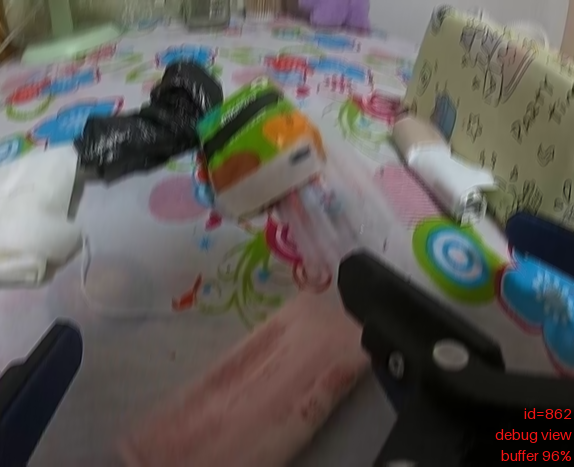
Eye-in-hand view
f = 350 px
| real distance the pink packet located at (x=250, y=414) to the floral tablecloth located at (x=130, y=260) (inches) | 3.4 |
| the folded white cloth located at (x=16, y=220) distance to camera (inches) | 4.7 |
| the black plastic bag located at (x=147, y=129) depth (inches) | 7.1 |
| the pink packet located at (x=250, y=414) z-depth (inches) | 3.8 |
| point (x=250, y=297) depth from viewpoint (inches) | 5.4 |
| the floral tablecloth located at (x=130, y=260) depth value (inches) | 5.7 |
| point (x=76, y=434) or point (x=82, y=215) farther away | point (x=82, y=215) |
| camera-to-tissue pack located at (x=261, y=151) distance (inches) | 6.0 |
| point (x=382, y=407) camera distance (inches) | 4.3 |
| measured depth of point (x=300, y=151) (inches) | 6.0 |
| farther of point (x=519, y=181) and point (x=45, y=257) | point (x=519, y=181) |
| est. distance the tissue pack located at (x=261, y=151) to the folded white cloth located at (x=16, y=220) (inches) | 4.5 |
